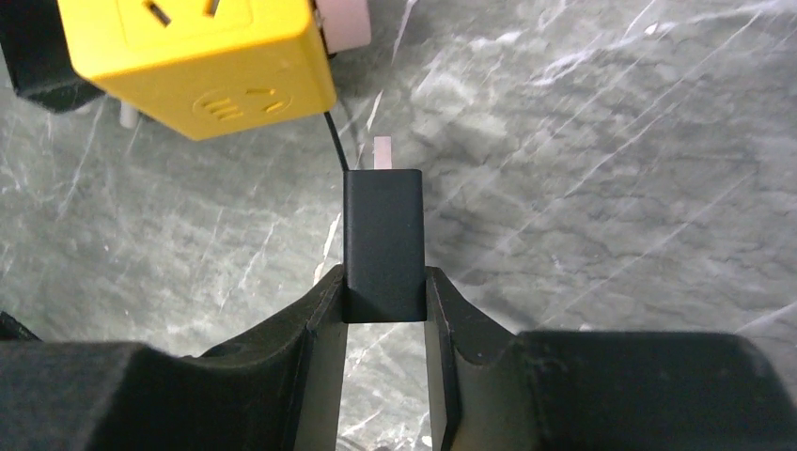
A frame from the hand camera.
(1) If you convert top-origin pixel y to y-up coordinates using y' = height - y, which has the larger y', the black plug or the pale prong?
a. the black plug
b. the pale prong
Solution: b. the pale prong
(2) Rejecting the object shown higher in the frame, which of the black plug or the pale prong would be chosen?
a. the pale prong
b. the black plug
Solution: b. the black plug
